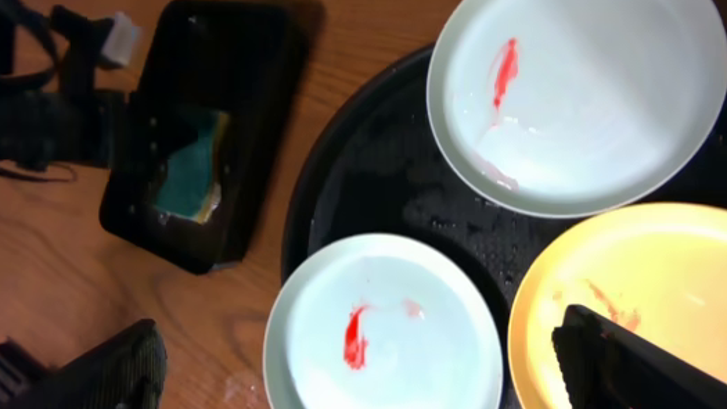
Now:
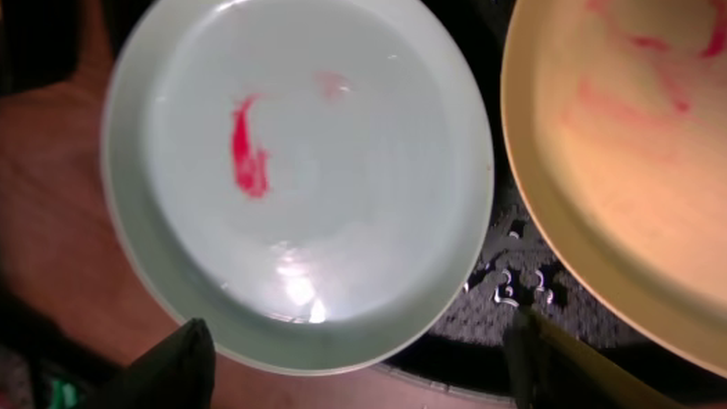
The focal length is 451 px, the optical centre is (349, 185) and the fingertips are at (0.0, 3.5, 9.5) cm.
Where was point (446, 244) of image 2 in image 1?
out of view
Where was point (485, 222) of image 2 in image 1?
[496, 407]
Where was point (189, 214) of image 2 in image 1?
[307, 373]
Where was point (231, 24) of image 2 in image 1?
[360, 266]
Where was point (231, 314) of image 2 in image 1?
out of view
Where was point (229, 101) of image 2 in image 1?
[350, 307]
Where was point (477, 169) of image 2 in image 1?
[492, 375]
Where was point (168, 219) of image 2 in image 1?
[293, 379]
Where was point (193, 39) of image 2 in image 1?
[336, 269]
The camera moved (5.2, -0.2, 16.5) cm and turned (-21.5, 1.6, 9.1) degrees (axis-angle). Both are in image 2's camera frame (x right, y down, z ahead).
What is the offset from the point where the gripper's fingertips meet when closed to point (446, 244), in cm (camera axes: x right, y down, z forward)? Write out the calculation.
In image 1: out of view, so can't triangulate
Depth by eye ≈ 19.0 cm
Right of the camera = (x - centre x) · depth / focal length = (446 - 349) · 19.0 / 451 = 4.1 cm
Down from the camera = (y - centre y) · depth / focal length = (244 - 185) · 19.0 / 451 = 2.5 cm
From the fingertips = (right, down, depth) - fingertips = (4.1, 2.5, 19.0) - (0.0, 3.5, 9.5) = (4.1, -1.0, 9.5) cm
If I closed now, would that point be between the fingertips? no
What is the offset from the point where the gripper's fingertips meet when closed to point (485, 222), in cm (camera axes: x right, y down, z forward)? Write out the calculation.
In image 1: (496, 407)
Lens distortion: small, but the point shifts too little to triangulate reliably
Depth by eye ≈ 17.3 cm
Right of the camera = (x - centre x) · depth / focal length = (485 - 349) · 17.3 / 451 = 5.2 cm
Down from the camera = (y - centre y) · depth / focal length = (222 - 185) · 17.3 / 451 = 1.4 cm
From the fingertips = (right, down, depth) - fingertips = (5.2, 1.4, 17.3) - (0.0, 3.5, 9.5) = (5.2, -2.1, 7.8) cm
If I closed now, would that point be between the fingertips? no
